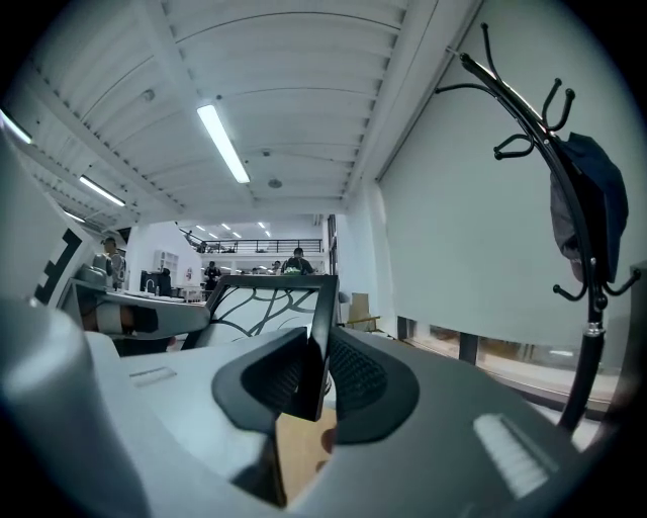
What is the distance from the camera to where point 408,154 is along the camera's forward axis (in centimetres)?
120.4

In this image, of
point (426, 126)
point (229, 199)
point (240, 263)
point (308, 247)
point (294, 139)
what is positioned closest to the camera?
point (426, 126)

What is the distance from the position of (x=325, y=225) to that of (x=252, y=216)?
229.8cm

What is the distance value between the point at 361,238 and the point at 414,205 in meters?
0.982

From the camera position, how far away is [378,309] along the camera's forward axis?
158.1 centimetres

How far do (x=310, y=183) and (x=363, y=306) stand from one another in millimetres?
2077

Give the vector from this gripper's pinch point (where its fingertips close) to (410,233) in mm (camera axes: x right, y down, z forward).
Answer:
(856, -218, 1210)

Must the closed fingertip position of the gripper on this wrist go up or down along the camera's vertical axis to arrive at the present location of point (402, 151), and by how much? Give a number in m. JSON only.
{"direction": "up", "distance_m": 1.065}

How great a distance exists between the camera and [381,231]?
5.847ft

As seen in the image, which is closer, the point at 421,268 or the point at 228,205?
the point at 421,268

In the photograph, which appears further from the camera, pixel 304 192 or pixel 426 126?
pixel 304 192

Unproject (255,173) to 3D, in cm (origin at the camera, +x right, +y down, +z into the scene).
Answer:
(-99.9, -117.5, 208.1)

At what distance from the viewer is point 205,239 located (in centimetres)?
400.8

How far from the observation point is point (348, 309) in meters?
2.597

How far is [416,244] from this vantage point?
1247mm

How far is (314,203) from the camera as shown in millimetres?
2875

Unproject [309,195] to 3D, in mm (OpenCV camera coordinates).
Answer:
(-209, -1033, 2773)

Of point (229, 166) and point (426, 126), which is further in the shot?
point (229, 166)

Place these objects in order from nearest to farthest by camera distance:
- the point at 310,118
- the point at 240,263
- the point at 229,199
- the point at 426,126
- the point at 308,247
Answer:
the point at 426,126, the point at 310,118, the point at 229,199, the point at 240,263, the point at 308,247

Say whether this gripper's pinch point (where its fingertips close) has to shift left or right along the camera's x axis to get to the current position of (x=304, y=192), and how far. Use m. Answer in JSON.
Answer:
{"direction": "left", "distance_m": 0.287}

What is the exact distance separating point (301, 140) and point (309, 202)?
4.382 feet

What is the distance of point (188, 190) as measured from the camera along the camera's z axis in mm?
2172

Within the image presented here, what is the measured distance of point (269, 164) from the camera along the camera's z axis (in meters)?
1.933

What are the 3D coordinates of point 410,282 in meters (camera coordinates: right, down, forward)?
(0.858, 0.306, 1.320)

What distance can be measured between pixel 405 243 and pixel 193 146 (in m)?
2.760

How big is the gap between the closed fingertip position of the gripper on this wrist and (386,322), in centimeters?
177.5

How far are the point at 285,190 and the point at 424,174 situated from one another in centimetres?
216.2
